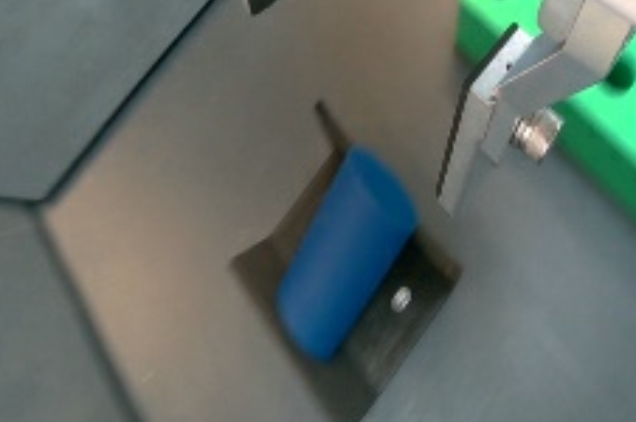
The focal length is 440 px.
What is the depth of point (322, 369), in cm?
29.2
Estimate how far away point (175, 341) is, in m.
0.345
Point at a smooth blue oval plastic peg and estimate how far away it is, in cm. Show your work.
Location: (367, 218)
Edge pixels: (308, 236), (383, 275)
Size in the image = sqrt((383 - 308)^2 + (275 - 236)^2) = 85 px
True size: about 5.1 cm
Depth = focal length * true size / size in the image = 440 * 5.1 / 85 = 26.4 cm
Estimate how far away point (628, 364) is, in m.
0.283
